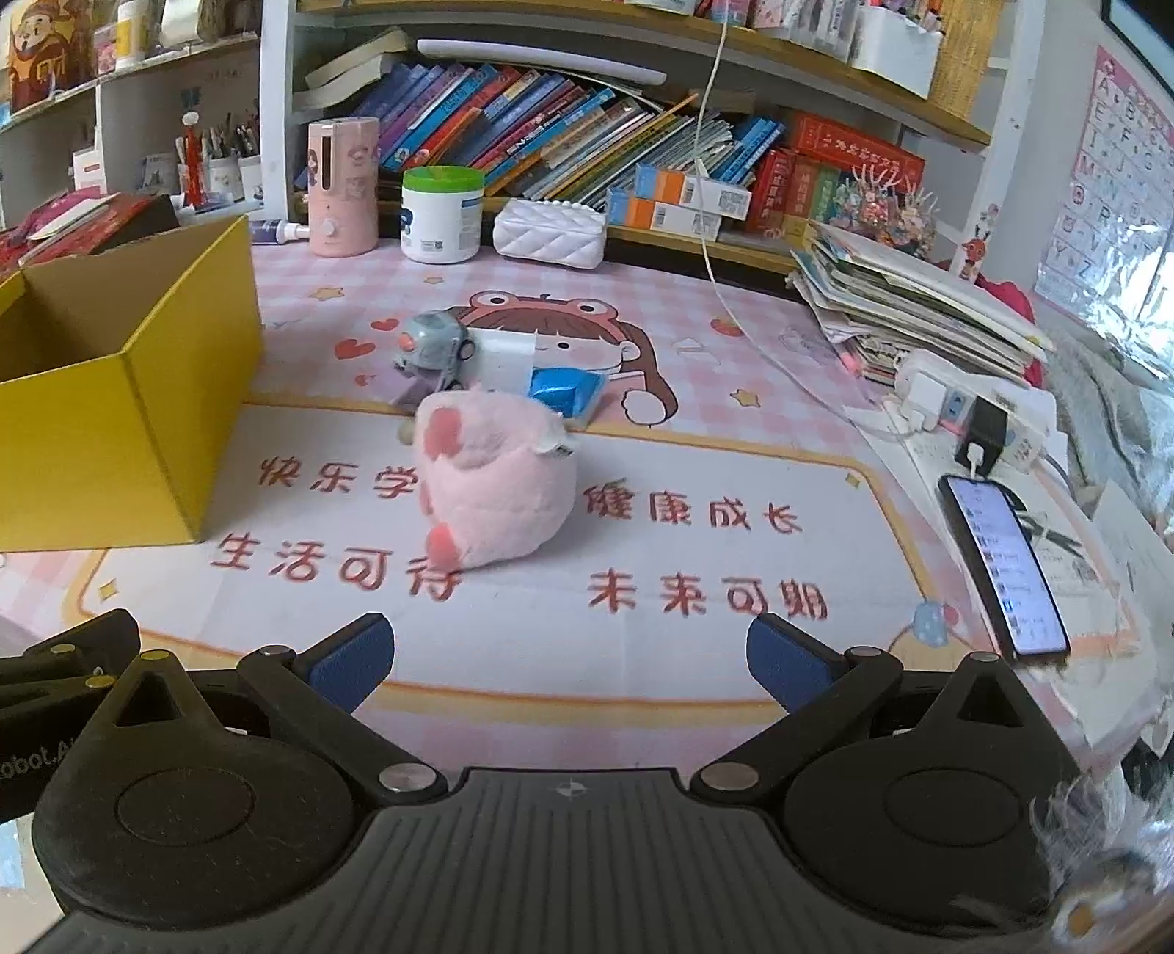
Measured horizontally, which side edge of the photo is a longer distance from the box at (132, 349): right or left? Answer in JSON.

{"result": "right"}

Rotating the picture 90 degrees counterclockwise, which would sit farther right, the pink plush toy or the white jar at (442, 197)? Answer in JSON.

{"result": "the pink plush toy"}

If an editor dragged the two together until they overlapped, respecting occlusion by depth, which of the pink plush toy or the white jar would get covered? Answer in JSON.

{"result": "the white jar"}

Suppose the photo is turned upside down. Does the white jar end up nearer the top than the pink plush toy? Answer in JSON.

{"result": "no"}

